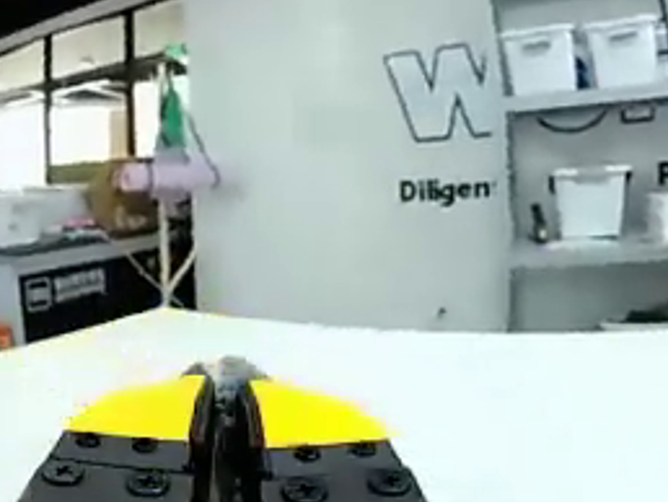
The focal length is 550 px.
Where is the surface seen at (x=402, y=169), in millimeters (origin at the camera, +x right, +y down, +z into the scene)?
(343, -391, 2690)

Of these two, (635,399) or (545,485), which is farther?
(635,399)

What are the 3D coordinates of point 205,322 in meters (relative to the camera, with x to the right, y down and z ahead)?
(-0.265, 0.156, 1.143)

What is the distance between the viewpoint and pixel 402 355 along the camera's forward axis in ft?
2.973

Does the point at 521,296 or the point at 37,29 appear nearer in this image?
the point at 521,296

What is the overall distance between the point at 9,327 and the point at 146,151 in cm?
210.9

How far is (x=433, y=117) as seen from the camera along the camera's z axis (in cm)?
260.1

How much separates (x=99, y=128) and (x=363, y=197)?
2562mm

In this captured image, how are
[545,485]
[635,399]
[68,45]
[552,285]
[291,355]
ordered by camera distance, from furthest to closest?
[68,45], [552,285], [291,355], [635,399], [545,485]

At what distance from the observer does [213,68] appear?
9.562ft

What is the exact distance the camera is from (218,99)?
115.64 inches

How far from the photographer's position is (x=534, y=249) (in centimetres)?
195.2

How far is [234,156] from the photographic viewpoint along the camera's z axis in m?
2.956

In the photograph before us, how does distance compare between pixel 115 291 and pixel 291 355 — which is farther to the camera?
pixel 115 291

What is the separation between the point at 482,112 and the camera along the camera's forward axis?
250.7cm

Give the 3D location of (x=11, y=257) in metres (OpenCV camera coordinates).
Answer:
(-1.371, 0.079, 2.088)

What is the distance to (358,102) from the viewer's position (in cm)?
270.8

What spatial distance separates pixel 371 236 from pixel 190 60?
1446 mm

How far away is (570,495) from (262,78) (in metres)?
2.717

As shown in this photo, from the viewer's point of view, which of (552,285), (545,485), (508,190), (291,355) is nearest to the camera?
(545,485)

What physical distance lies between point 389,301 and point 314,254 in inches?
18.34

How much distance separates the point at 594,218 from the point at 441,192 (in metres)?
0.843

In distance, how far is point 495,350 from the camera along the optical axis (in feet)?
2.895
